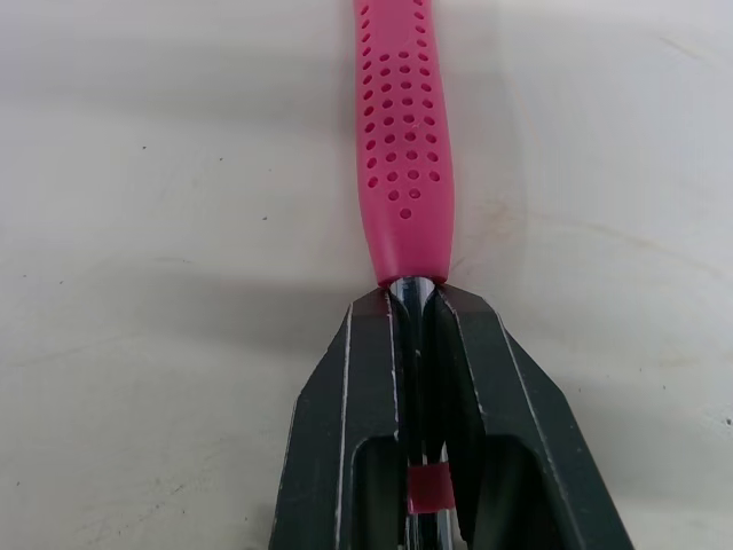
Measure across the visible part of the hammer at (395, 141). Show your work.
Physical size: about 2.1 cm
Edge pixels: (358, 144), (449, 139)
Size in pixels = sqrt((449 - 358)^2 + (144 - 139)^2) = 91 px
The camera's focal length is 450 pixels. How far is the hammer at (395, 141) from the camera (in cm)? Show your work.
Depth = focal length * physical size / size in pixels = 450 * 2.1 / 91 = 10.4 cm
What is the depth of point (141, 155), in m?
0.116
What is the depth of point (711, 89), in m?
0.125
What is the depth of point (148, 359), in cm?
9.9
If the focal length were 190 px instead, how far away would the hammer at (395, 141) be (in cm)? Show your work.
Depth = focal length * physical size / size in pixels = 190 * 2.1 / 91 = 4.4 cm
